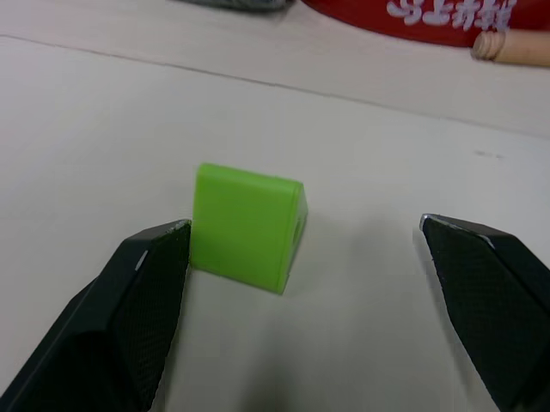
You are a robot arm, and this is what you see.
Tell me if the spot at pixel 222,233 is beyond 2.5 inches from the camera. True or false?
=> True.
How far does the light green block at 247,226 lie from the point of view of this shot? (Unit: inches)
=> That's 4 inches.
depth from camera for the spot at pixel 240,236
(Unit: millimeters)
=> Its depth is about 92 millimeters.
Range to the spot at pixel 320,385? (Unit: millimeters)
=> Approximately 86 millimeters.
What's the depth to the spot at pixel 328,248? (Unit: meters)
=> 0.11 meters, roughly.
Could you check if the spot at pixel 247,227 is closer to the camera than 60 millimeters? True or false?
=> False.
